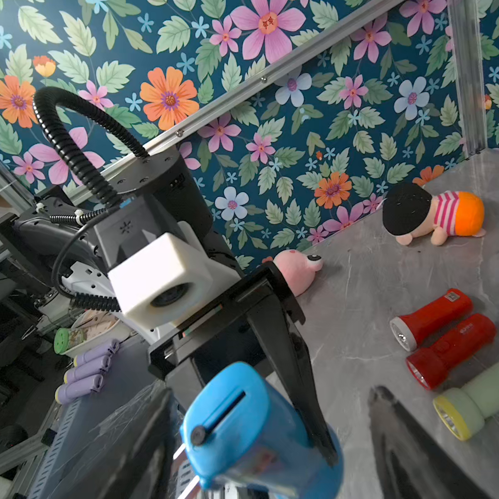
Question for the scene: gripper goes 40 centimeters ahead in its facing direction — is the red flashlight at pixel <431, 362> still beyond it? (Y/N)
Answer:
N
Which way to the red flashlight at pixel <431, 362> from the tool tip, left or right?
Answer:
right
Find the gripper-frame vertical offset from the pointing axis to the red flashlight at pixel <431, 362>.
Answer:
down: 20.5 centimeters
